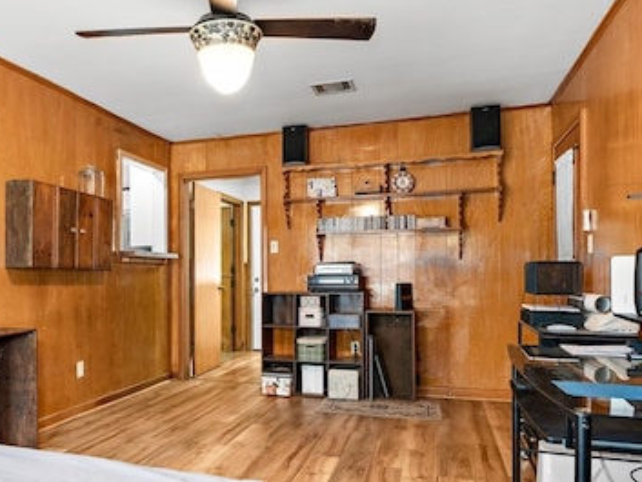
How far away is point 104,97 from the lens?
418 centimetres

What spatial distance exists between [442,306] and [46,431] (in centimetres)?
343

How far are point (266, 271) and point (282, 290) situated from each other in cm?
24

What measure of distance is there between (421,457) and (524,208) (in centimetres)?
258

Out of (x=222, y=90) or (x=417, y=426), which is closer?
(x=222, y=90)

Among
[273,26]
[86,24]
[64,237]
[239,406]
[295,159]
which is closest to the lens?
[273,26]

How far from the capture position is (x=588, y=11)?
3290mm

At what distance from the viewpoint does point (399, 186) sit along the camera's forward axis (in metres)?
5.12

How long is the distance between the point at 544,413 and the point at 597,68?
7.54ft

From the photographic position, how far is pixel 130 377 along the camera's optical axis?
15.2ft

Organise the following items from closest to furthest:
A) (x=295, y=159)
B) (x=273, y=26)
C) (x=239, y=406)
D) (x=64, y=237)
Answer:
(x=273, y=26)
(x=64, y=237)
(x=239, y=406)
(x=295, y=159)

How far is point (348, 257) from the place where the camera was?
521 cm

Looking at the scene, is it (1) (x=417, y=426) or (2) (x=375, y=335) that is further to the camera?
(2) (x=375, y=335)

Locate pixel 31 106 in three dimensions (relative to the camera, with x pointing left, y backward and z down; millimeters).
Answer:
(2012, -3619, -935)

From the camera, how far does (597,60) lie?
3.56 m

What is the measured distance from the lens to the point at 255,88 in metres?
4.18

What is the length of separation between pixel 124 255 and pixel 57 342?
1140 mm

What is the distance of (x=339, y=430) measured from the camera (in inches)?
146

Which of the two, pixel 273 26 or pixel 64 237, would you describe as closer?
pixel 273 26

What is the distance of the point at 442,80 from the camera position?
4.26 metres

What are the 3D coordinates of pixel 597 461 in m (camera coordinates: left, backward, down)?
(-1.12, -2.36, 0.92)

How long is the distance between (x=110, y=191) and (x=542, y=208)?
365cm

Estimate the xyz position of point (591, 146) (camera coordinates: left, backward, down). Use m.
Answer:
(-1.61, -3.68, -0.55)
